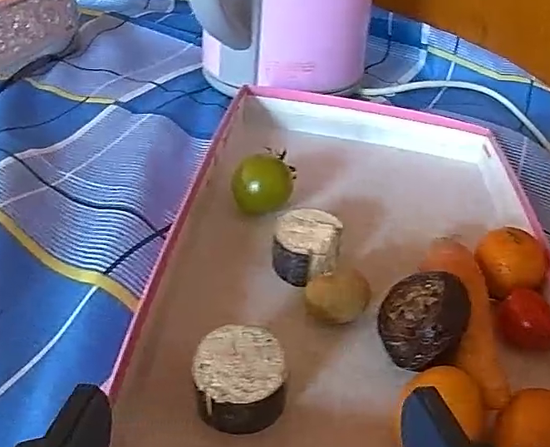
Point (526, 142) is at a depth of 37 cm.
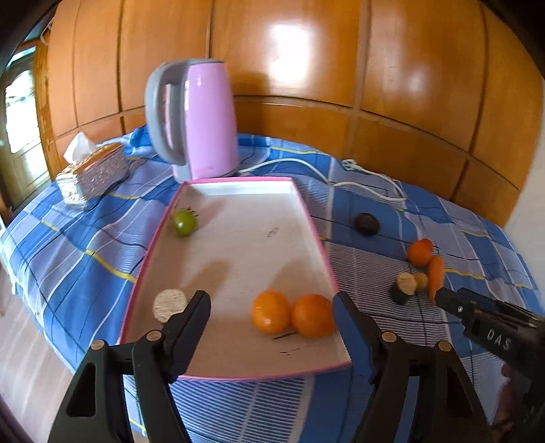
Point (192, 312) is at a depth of 9 cm.
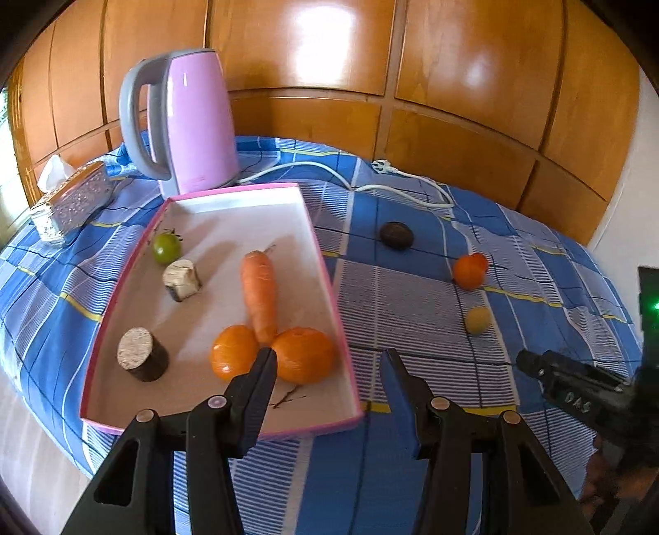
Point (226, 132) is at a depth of 31 cm.
